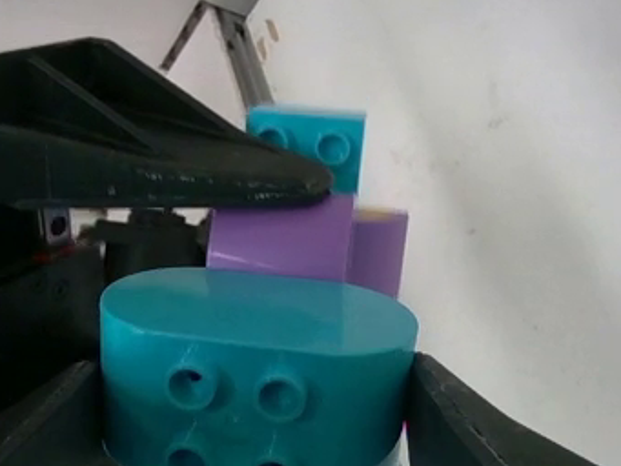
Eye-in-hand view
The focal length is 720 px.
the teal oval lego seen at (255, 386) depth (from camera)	12cm.
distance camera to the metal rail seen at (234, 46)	68cm.
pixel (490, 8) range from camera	44cm.
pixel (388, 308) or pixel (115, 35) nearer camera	Pixel (388, 308).
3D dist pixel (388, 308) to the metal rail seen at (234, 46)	57cm.
